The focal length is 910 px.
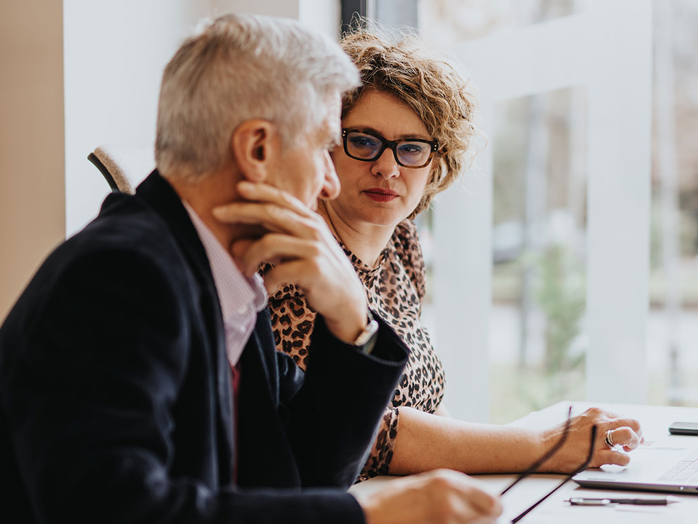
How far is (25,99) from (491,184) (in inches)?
59.3

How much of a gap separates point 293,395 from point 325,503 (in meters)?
0.44

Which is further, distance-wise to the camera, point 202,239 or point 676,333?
point 676,333

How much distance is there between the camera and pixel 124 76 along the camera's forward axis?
2.42m

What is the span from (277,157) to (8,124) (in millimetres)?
1556

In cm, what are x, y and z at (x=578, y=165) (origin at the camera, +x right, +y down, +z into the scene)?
(104, -44, 411)

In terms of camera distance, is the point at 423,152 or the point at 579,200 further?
the point at 579,200

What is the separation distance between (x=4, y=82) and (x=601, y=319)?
185cm

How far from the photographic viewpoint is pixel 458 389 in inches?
120

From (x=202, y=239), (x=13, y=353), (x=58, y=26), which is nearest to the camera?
(x=13, y=353)

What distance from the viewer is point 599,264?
9.31 ft

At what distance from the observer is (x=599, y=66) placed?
279cm

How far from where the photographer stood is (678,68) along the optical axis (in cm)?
381

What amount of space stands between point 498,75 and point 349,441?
1.94m

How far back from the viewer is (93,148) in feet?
7.75

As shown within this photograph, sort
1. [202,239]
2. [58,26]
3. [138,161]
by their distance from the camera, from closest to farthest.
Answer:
[202,239] < [138,161] < [58,26]

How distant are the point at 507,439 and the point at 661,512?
318mm

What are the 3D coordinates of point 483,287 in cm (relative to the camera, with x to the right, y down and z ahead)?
(45, 9, 306)

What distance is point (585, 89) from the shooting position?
2974 millimetres

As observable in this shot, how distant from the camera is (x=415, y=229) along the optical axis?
2027 mm

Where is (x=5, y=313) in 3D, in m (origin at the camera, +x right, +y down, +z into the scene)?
(-0.88, 0.13, 2.41)

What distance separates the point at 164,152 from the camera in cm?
103
